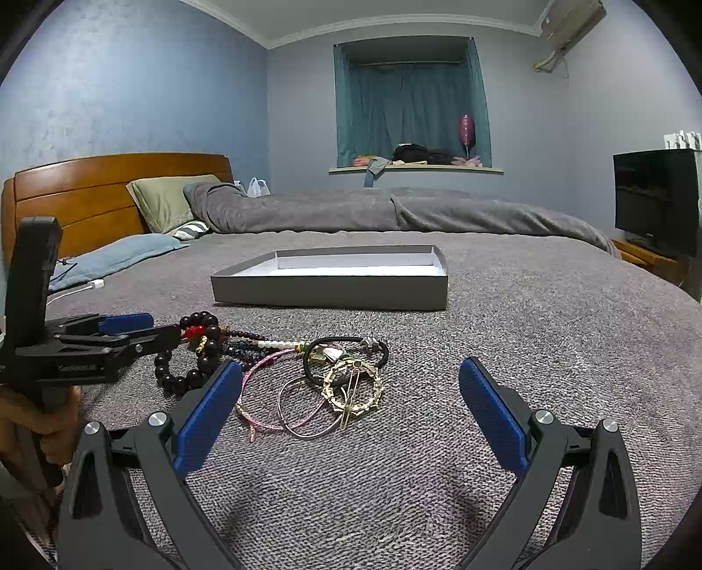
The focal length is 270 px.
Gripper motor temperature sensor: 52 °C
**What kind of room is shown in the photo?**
Bedroom

**I want to know how far the rolled grey duvet near (351, 215) is from the camera. Answer in m. No need to be exact.**
Around 0.9 m.

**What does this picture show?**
A pile of bracelets and an open shallow box sit on a grey bed, with black and blue gripper jaws in front and a curtained window behind.

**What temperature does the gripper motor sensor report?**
The gripper motor sensor reports 52 °C.

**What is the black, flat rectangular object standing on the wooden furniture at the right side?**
It is a television.

